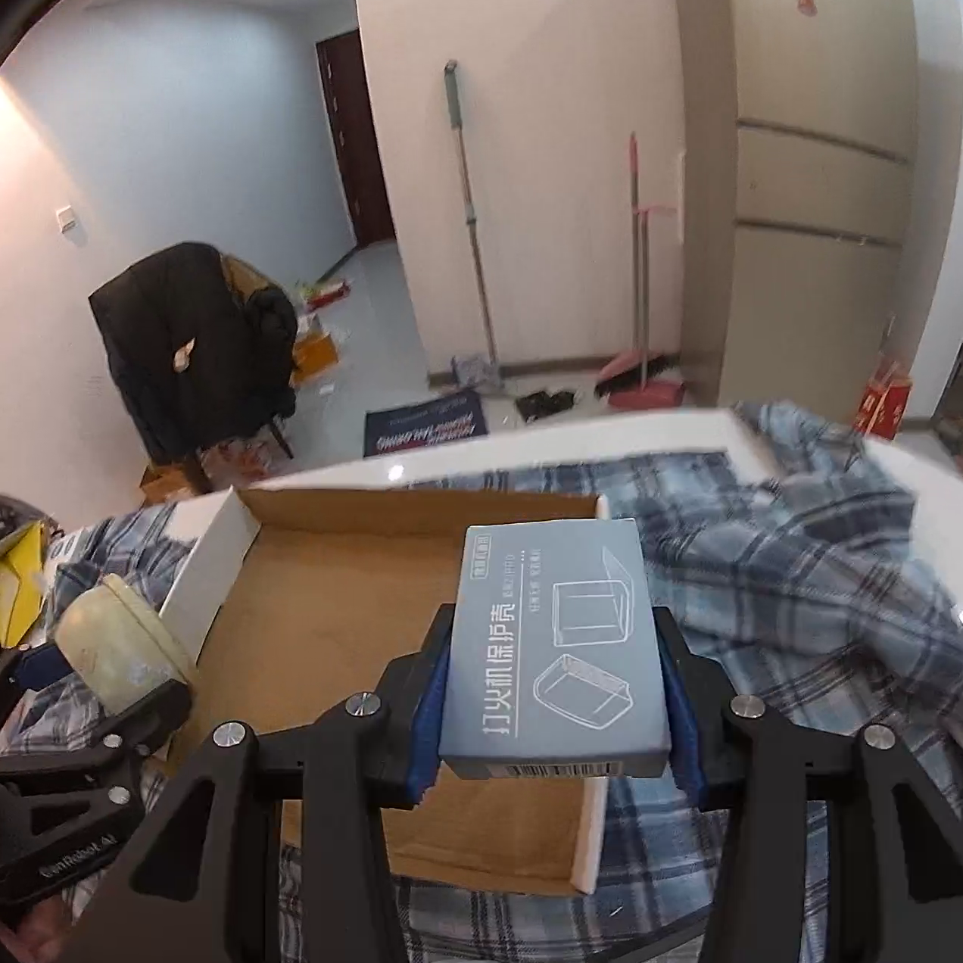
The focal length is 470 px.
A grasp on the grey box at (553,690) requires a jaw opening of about 1.8 in.
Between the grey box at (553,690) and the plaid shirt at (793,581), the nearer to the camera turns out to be the grey box.
